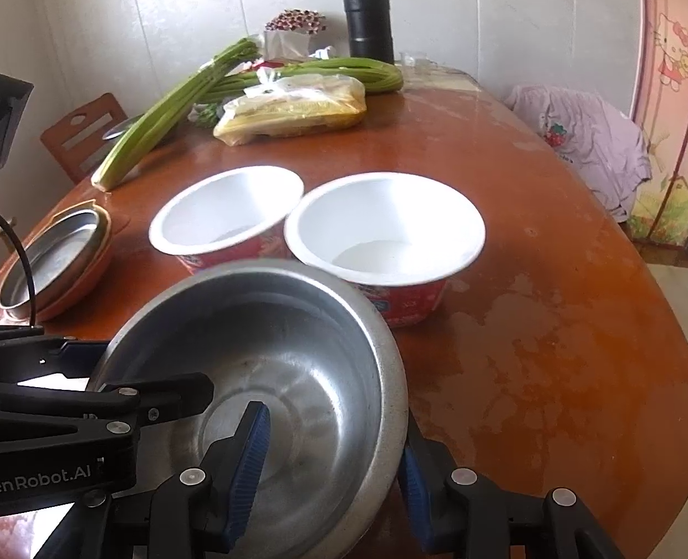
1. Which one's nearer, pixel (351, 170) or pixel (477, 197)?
Pixel (477, 197)
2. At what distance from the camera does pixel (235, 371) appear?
About 16.2 cm
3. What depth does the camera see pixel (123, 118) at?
About 109.1 cm
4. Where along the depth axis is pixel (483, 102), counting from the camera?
About 56.2 cm
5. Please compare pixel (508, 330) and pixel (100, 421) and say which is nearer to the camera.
Pixel (100, 421)
